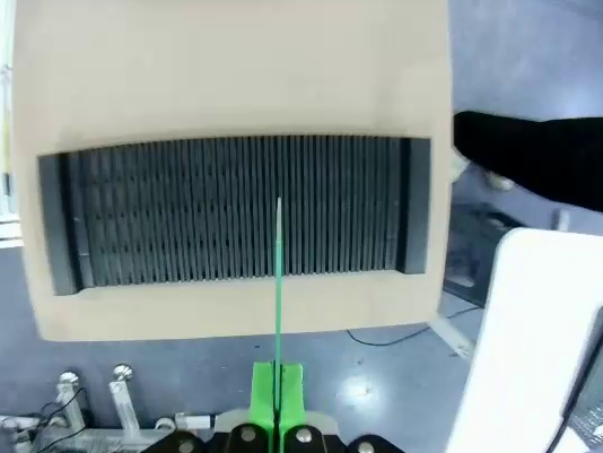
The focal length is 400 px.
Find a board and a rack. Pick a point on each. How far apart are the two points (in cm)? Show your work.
Board: at (298, 210), depth: about 49.2 cm
Rack: at (134, 211), depth: about 47.2 cm
Difference in the image plane: about 20.1 cm
Depth difference = 49.2 - 47.2 = 2.0 cm
Total distance = sqrt(difference in the image plane^2 + depth difference^2) = sqrt(20.1^2 + 2.0^2) = 20.2 cm
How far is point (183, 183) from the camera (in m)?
0.468
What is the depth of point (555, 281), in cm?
60.9
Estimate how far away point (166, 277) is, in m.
0.506
